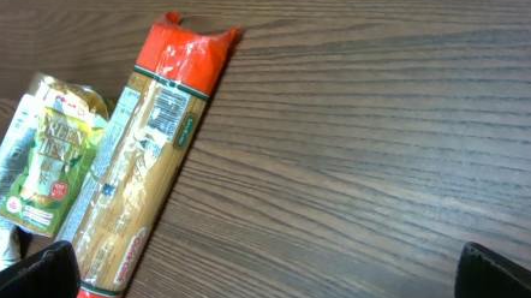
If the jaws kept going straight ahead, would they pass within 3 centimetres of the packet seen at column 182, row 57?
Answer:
nope
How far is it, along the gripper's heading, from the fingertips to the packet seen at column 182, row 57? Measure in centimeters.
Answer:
25.1 centimetres
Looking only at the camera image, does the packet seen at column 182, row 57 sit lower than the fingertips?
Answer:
nope
